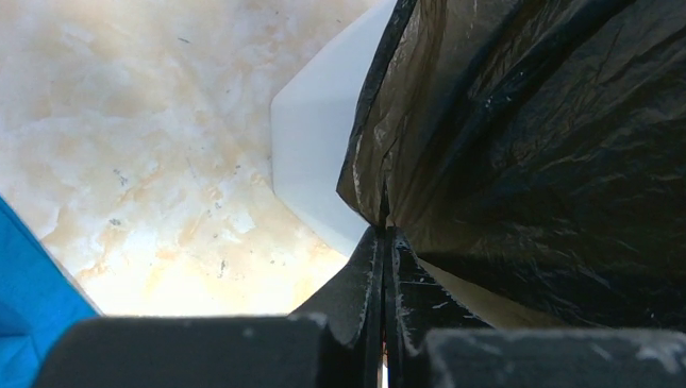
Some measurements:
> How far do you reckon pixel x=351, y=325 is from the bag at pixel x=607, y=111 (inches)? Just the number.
2.5
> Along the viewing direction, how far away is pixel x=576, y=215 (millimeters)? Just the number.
89
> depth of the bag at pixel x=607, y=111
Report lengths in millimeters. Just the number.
84
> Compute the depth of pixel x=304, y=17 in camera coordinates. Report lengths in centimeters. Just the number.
32.6
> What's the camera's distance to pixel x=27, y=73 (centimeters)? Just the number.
25.1
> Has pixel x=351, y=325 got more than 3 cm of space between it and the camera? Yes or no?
Yes.
